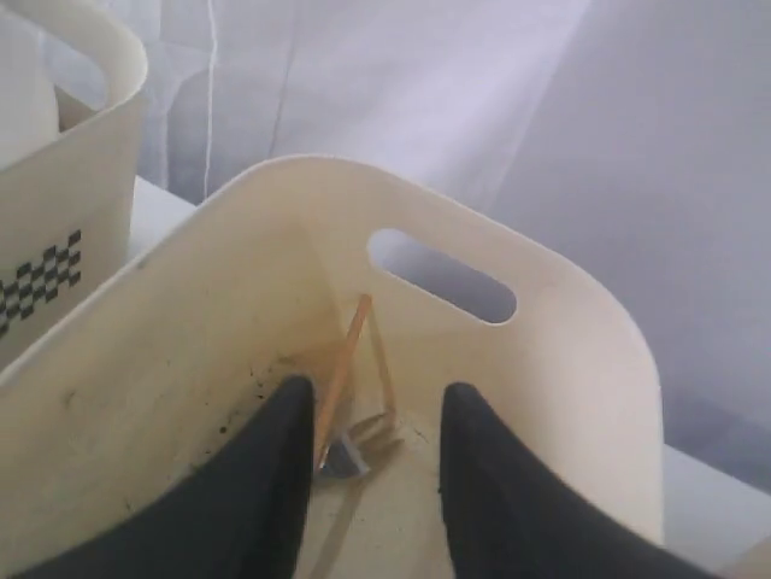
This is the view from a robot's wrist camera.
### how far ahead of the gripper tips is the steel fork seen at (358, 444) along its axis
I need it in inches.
7.2 in

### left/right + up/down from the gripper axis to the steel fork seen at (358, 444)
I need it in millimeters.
12 mm to the left / 139 mm down

